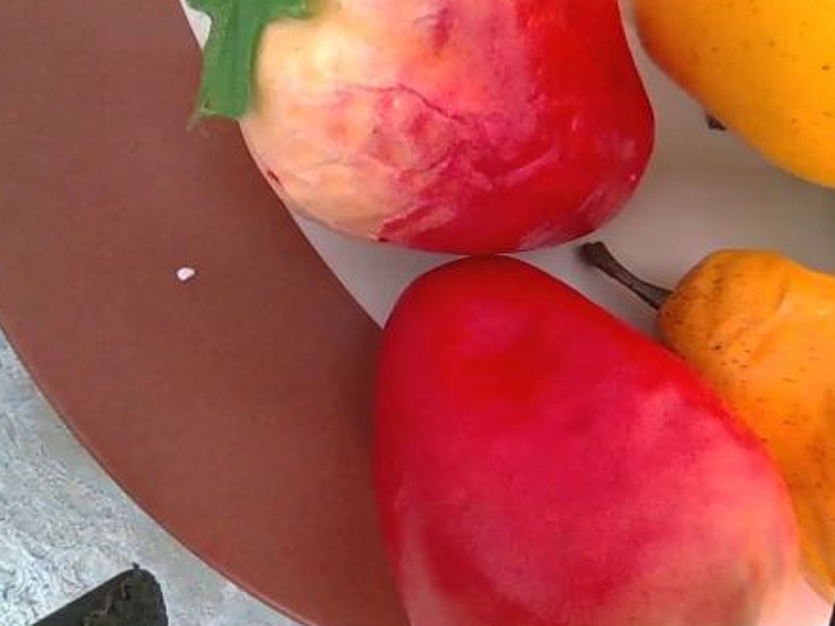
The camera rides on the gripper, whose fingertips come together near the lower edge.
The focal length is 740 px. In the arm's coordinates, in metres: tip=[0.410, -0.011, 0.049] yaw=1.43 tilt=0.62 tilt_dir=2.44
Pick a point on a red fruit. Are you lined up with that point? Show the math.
Red fruit: pixel (588, 521)
Where the gripper would land if it went straight down: (497, 608)
Offset right in the image ≈ 0.011 m
Offset up in the image ≈ 0.012 m
Image right, in the arm's axes = (cos(yaw), sin(yaw)) = (cos(1.43), sin(1.43)) = (0.140, 0.990)
Image up, in the arm's axes = (-sin(yaw), cos(yaw)) = (-0.990, 0.140)
Move = offset right * image right + offset up * image up = 0.011 * (0.140, 0.990) + 0.012 * (-0.990, 0.140) = (-0.010, 0.013) m
Target = tip + move = (0.410, -0.011) + (-0.010, 0.013) = (0.400, 0.002) m
Distance to move = sqrt((-0.010)^2 + 0.013^2) = 0.016 m
Lined up (within 0.02 m)? 0.016 < 0.02, so yes
